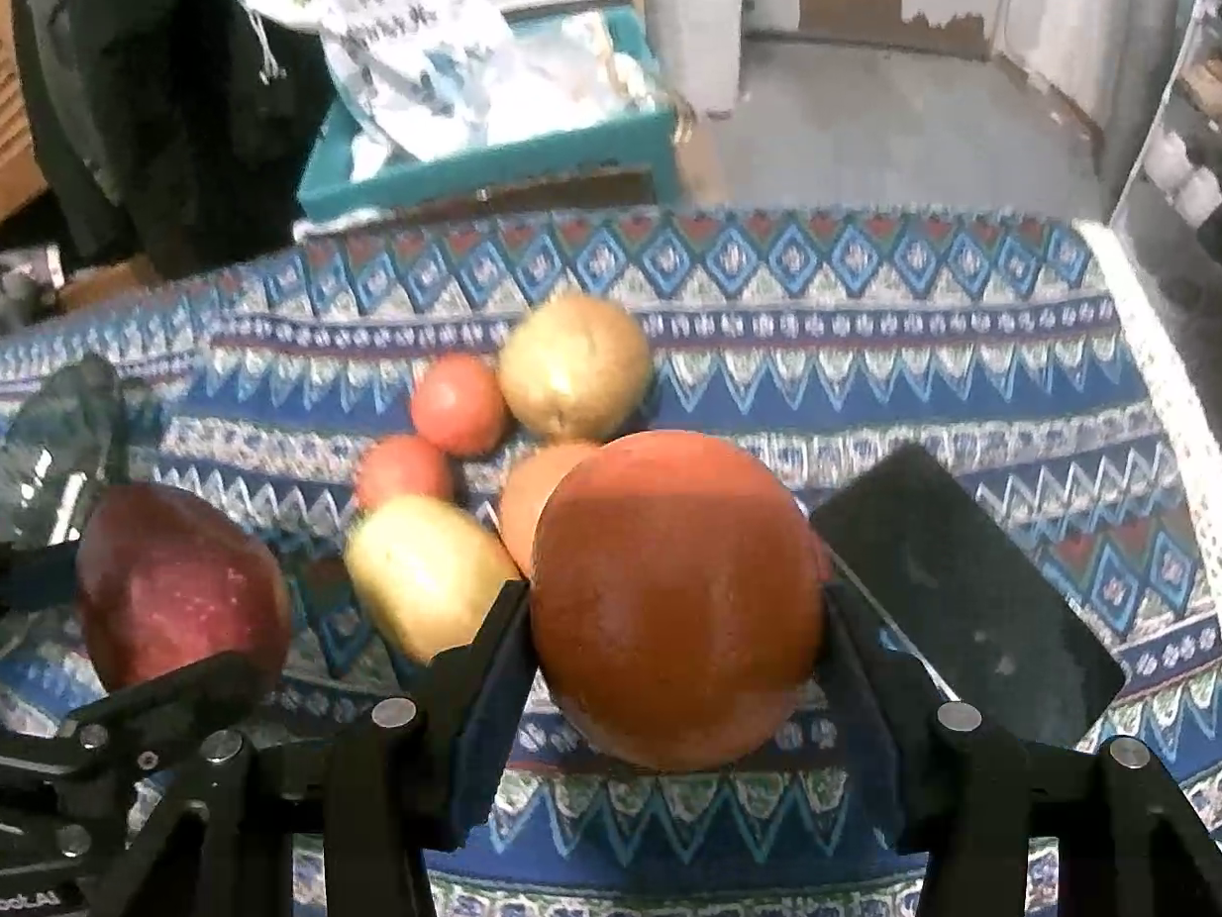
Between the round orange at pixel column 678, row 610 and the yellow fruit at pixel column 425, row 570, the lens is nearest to the round orange.
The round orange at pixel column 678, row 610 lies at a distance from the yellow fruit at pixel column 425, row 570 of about 127 mm.
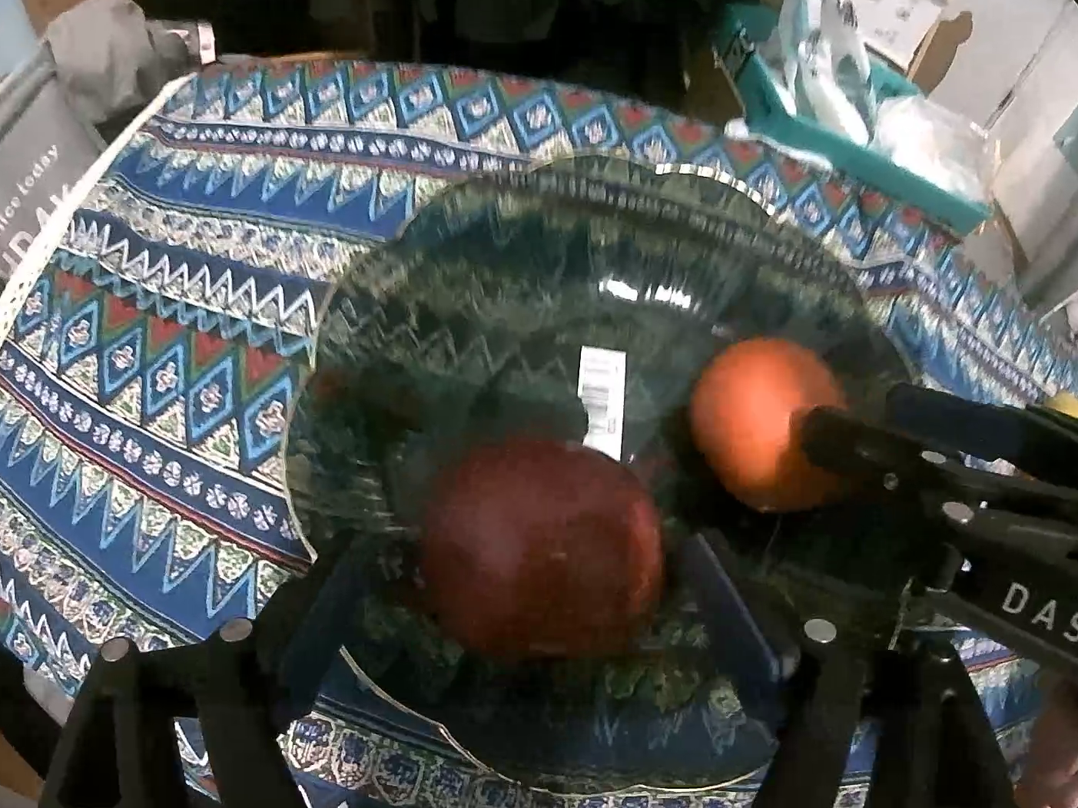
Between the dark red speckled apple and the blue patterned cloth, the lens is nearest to the dark red speckled apple.
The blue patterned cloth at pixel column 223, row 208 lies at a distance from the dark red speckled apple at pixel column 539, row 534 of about 257 mm.
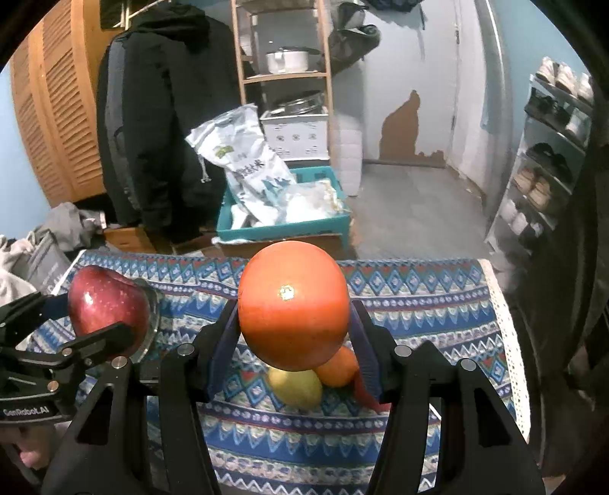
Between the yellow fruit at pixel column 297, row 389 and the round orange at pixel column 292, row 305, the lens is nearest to the round orange.
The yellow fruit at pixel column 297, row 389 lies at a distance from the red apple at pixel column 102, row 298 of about 231 mm.
